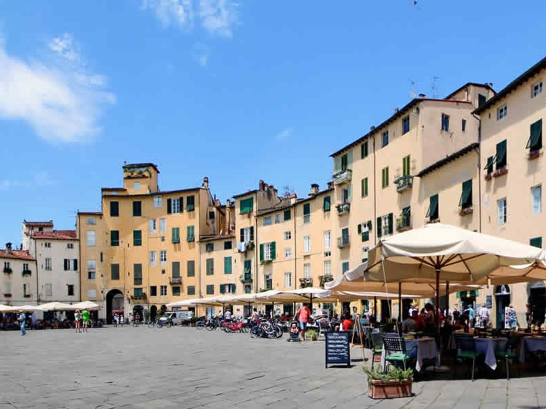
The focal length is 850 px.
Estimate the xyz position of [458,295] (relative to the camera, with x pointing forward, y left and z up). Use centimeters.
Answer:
(3863, -804, -400)

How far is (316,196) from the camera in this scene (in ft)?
187

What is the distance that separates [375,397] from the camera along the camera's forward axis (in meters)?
12.5

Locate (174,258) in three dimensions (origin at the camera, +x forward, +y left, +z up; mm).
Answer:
(75189, 8822, -4849)

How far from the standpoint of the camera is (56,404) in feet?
41.1

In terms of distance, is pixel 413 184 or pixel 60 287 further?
pixel 60 287

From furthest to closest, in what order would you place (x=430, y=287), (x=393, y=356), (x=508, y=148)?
(x=508, y=148) > (x=430, y=287) > (x=393, y=356)

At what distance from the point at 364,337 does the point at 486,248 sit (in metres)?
11.6

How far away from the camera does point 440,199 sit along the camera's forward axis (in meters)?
40.0

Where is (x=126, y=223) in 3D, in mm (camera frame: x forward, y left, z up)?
(76203, 13332, -1776)

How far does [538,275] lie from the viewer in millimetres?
17696

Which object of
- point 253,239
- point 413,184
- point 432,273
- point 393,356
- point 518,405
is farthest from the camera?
point 253,239

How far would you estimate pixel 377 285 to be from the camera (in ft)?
70.6

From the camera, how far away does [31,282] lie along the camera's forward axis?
72.8 metres

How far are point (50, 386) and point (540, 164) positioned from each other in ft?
71.9

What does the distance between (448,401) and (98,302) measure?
6578 centimetres

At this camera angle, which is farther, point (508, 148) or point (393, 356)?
point (508, 148)

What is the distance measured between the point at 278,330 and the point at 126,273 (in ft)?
139

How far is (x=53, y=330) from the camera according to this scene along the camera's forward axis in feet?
188

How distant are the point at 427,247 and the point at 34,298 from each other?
6454 centimetres

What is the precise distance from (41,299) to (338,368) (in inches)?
2364

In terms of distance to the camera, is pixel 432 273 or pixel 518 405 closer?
pixel 518 405

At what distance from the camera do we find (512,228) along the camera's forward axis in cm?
3339
